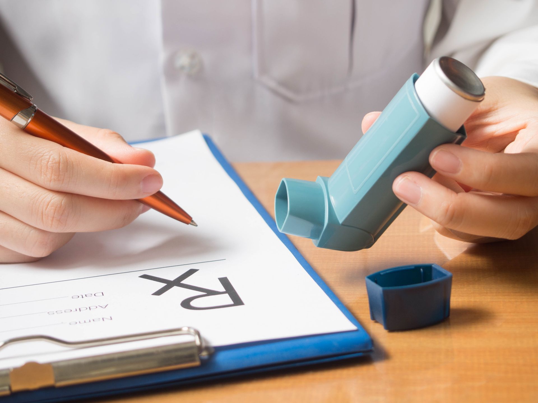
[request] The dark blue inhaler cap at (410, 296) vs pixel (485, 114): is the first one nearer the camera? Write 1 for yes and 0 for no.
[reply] 1
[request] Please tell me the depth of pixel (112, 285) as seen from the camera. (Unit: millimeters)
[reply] 301 millimeters or so.
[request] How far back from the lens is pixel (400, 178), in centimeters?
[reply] Somewhere near 27.7 centimeters.
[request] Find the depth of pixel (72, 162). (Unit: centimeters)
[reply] It's roughly 31.8 centimeters from the lens.
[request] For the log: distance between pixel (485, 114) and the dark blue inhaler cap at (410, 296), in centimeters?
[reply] Looks like 11.3 centimeters.
